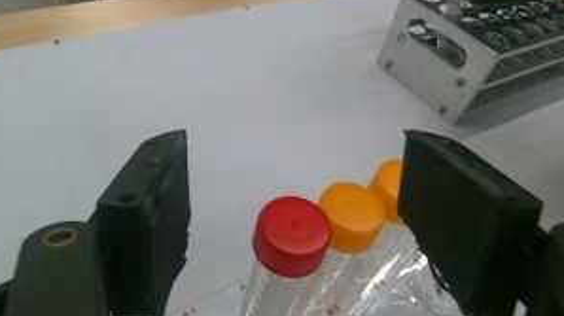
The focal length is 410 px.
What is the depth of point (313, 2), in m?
0.49
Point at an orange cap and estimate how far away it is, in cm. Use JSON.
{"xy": [349, 203], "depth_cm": 12.7}
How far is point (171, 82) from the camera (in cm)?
35.1
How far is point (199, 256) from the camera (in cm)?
24.2
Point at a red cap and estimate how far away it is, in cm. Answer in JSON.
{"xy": [294, 228], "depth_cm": 11.2}
